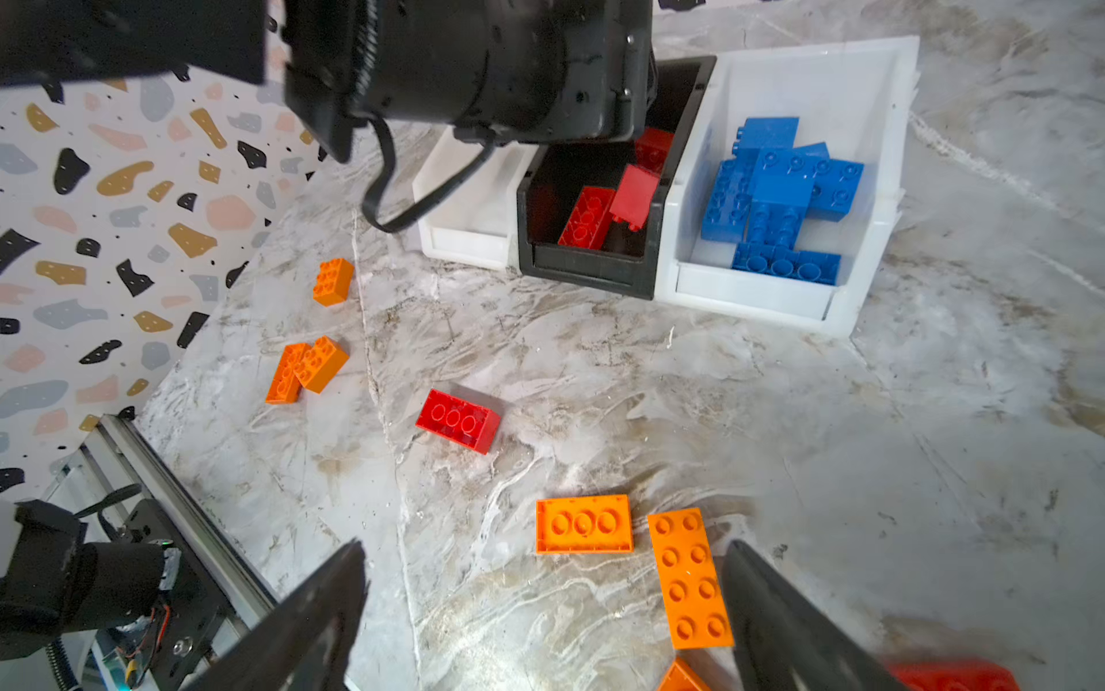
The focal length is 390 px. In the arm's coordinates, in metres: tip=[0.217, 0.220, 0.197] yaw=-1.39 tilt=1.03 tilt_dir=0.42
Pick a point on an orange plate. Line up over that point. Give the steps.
Orange plate: at (691, 577)
Going straight down, the gripper lands at: (645, 572)
Gap right in the picture ≈ 0.028 m
Gap up in the picture ≈ -0.003 m
Picture right, in the arm's axes = (cos(yaw), sin(yaw)) = (cos(-1.39), sin(-1.39)) = (0.180, -0.984)
Picture up, in the arm's axes = (-sin(yaw), cos(yaw)) = (0.984, 0.180)
Move = gap right × picture right + gap up × picture up = 0.028 × (0.180, -0.984) + (-0.003) × (0.984, 0.180) = (0.002, -0.028) m
Target = tip + move = (0.217, 0.220) + (0.002, -0.028) = (0.219, 0.192) m
Distance to move = √(0.002² + (-0.028)²) = 0.028 m
Lined up already (within 0.02 m)? 0.028 ≥ 0.02, so no
